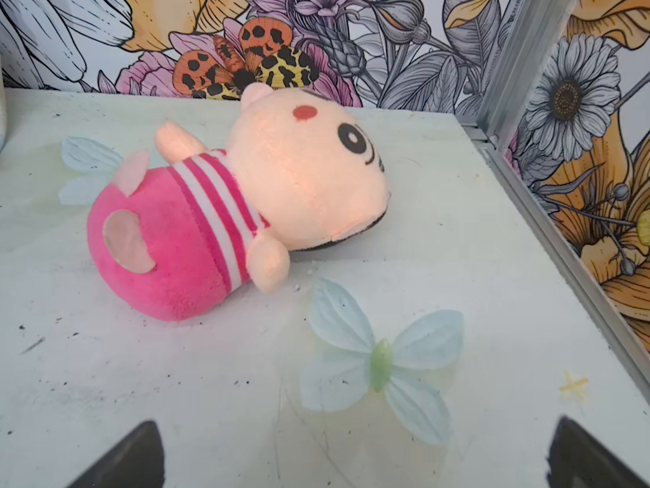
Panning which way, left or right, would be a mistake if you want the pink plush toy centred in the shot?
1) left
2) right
2

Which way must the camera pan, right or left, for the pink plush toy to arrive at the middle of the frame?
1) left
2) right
1

